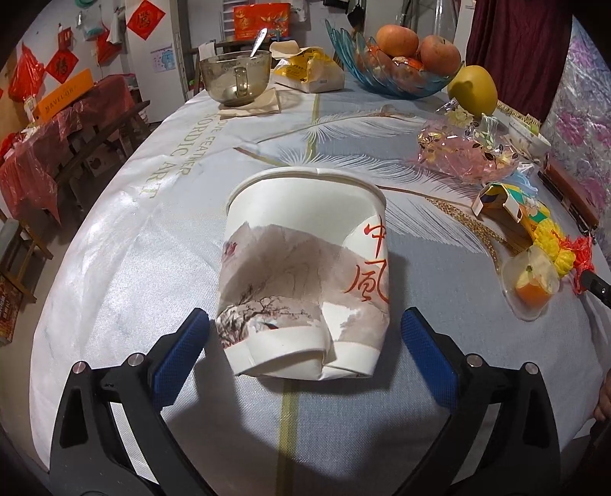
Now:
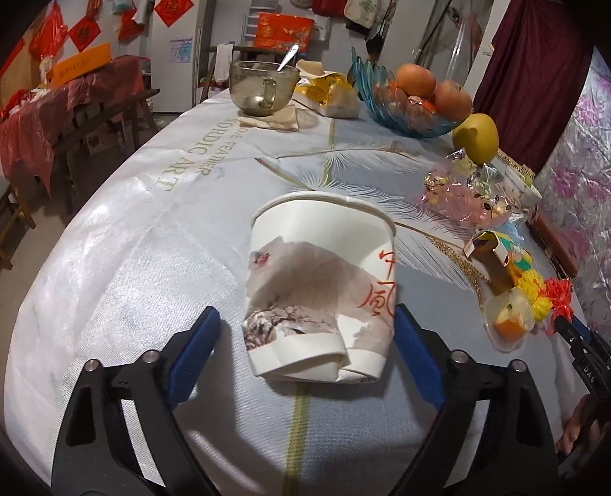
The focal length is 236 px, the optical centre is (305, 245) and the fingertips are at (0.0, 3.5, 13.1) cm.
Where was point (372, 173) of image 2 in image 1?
[361, 140]
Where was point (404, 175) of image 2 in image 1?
[397, 137]
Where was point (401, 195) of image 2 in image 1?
[395, 158]
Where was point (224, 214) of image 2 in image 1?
[204, 209]
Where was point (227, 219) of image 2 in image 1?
[208, 215]
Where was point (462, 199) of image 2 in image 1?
[462, 153]
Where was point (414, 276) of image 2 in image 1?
[417, 245]
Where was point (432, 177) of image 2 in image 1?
[425, 134]
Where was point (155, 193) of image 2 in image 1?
[140, 202]
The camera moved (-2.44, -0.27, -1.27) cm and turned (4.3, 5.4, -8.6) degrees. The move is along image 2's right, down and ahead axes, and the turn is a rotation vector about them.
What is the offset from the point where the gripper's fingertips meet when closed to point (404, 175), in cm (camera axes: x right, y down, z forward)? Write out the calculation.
Match in image 1: (397, 137)
Lens distortion: too large to triangulate
Depth ≈ 27.2 cm
Right of the camera ≈ 12.5 cm
Down from the camera ≈ -8.9 cm
Offset = (right, down, depth) - fingertips = (12.5, -8.9, 27.2) - (0.0, 3.5, 13.1) = (12.5, -12.4, 14.1) cm
Is that point where the fingertips would close? no
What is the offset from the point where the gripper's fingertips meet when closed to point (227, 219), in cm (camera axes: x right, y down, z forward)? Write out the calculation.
Match in image 1: (208, 215)
Lens distortion: too large to triangulate
Depth ≈ 16.4 cm
Right of the camera ≈ -5.7 cm
Down from the camera ≈ -1.9 cm
Offset = (right, down, depth) - fingertips = (-5.7, -1.9, 16.4) - (0.0, 3.5, 13.1) = (-5.7, -5.4, 3.3) cm
Is that point where the fingertips would close? no
